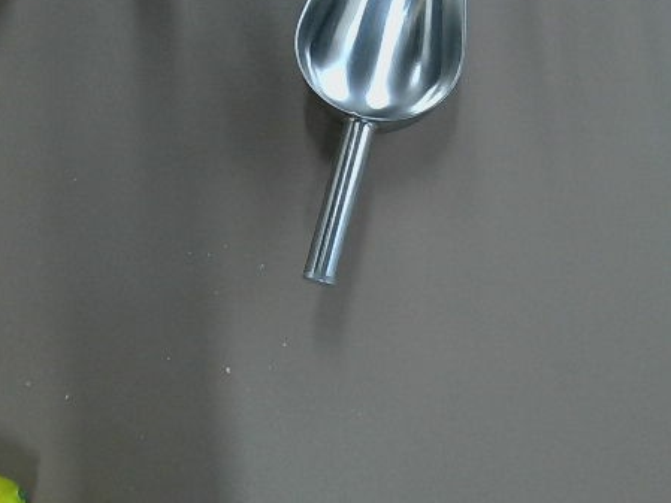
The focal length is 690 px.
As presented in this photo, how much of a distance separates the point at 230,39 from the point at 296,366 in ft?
0.679

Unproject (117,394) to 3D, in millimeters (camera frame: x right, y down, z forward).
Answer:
(-130, 86, 415)

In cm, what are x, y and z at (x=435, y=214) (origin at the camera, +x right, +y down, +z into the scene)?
(6.2, -2.3, 42.5)

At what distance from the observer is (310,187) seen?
1.392 ft

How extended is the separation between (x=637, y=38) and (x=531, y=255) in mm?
155

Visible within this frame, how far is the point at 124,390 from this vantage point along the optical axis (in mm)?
415

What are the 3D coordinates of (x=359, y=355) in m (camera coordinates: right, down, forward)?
(0.014, 0.063, 0.419)

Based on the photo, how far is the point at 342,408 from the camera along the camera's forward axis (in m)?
0.417

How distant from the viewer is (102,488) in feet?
1.350

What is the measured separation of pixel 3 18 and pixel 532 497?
437 mm

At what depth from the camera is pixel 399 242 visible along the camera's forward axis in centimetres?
42.3

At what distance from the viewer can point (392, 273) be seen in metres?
0.422

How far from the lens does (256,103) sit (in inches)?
16.81

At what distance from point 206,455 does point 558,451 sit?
209mm

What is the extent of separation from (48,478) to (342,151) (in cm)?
25.9

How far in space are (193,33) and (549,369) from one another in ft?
0.989

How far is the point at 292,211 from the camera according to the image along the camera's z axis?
0.423 m

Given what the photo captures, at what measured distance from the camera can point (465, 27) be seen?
1.297 feet
